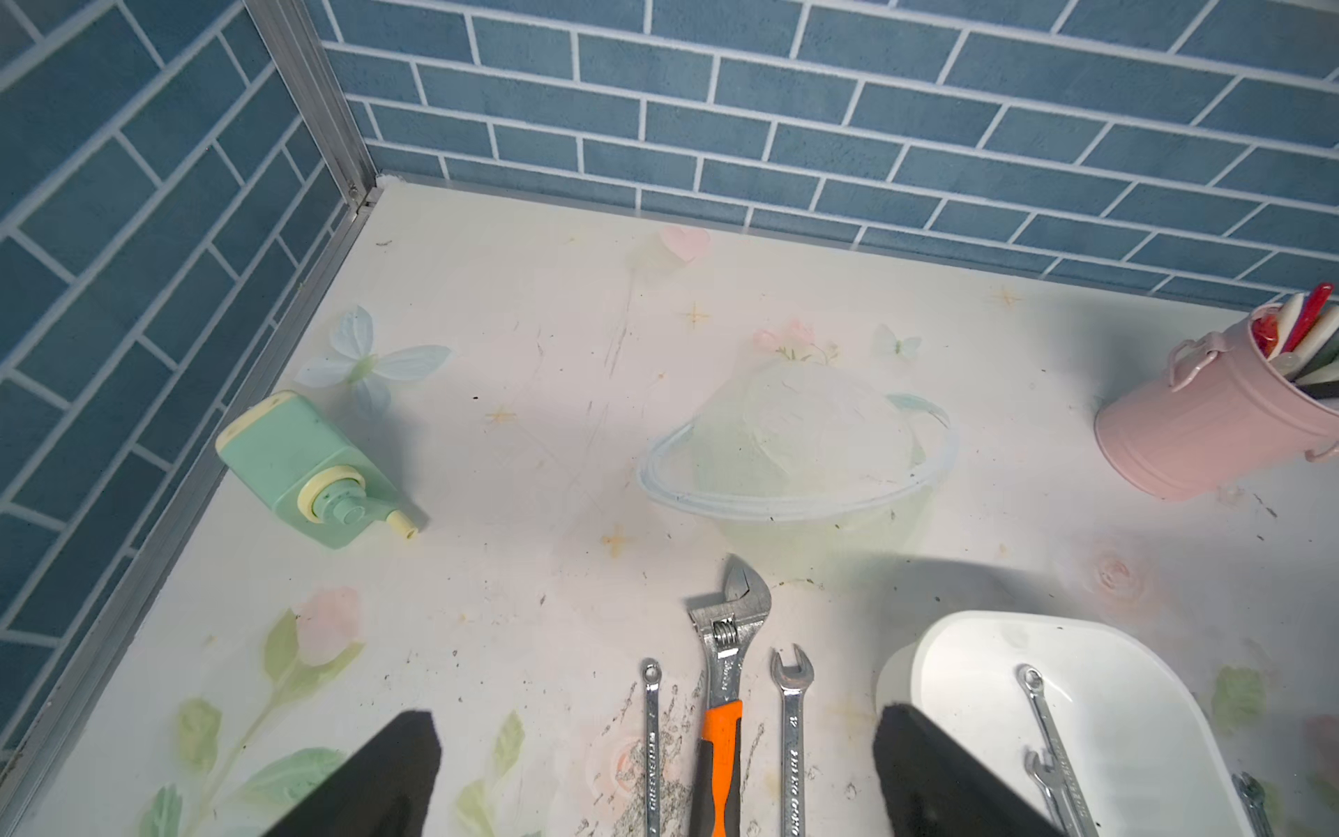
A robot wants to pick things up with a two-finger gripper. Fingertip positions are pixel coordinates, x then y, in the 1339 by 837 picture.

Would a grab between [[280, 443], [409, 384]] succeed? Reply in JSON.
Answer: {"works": false, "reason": "finger_hits_object"}

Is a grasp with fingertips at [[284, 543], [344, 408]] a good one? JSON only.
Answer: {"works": true}

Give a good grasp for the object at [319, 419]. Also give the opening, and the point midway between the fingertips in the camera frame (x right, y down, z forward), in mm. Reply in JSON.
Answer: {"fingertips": [[264, 528], [375, 439]], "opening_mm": 74, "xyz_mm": [-205, 20, 290]}

